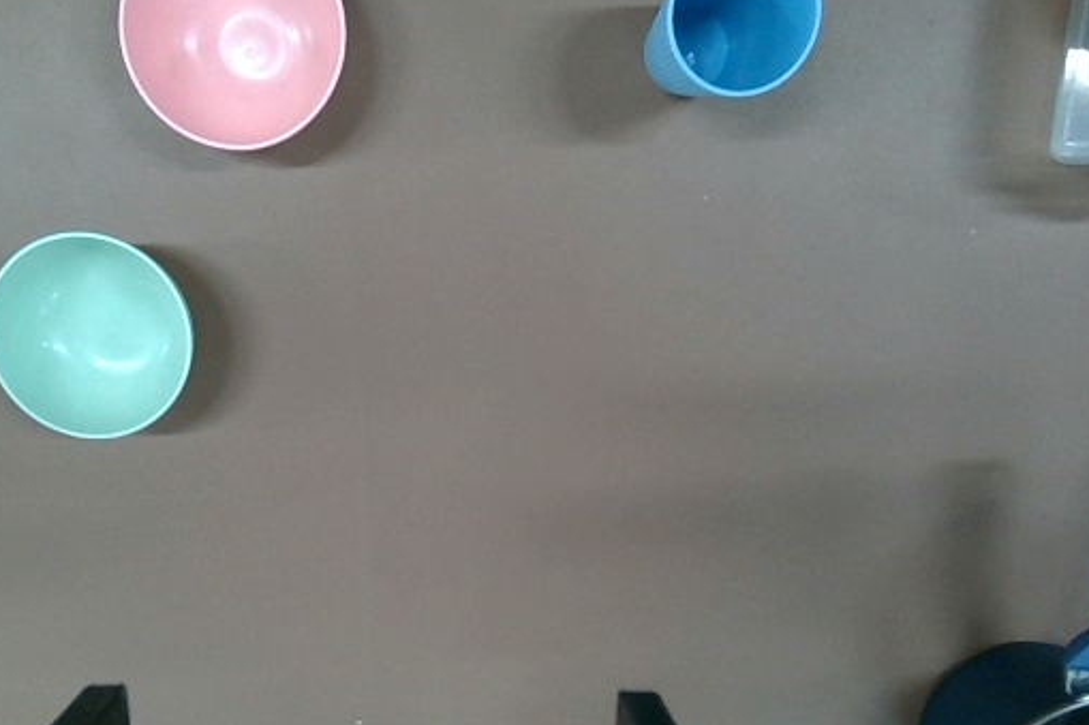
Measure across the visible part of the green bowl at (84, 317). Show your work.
Real span ≈ 13.3 cm
Edge pixels: (87, 234), (87, 437)
Span in the image = 437 − 234 = 203 px
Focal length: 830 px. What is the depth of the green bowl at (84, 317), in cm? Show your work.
Distance = focal length × real span / span in the image = 830 × 13.3 / 203 = 54.4 cm
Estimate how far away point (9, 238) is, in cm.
57.0
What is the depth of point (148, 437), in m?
0.60
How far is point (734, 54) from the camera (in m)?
0.53
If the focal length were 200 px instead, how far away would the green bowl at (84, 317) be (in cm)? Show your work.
Distance = focal length × real span / span in the image = 200 × 13.3 / 203 = 13.1 cm
